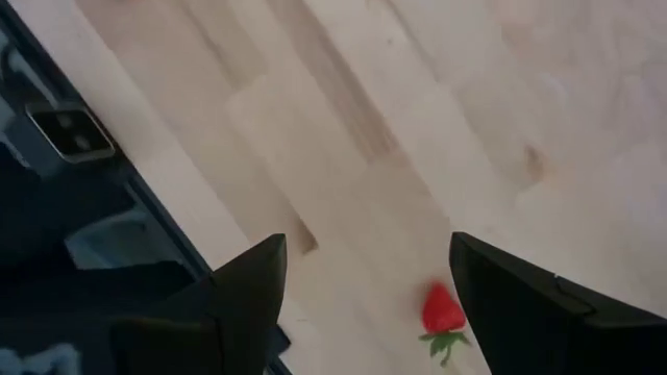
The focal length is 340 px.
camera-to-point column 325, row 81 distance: 24.1 cm
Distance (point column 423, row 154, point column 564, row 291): 18.5 cm
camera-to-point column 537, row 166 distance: 23.9 cm
